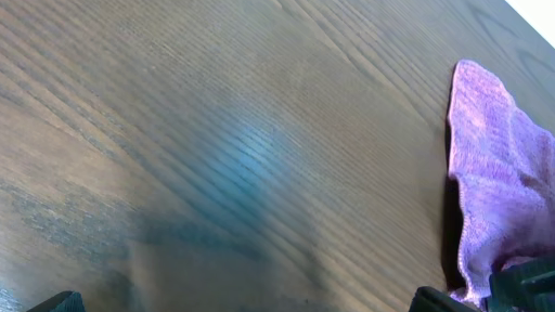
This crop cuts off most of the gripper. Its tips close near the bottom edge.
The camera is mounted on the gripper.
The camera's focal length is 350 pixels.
Query: Is the cloth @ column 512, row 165 rightward of where the gripper currently is? (Y/N)
Result: Y
Query: How deep is the cloth relative to the fingertips, in the gripper's pointing direction (m)?
Result: 0.230
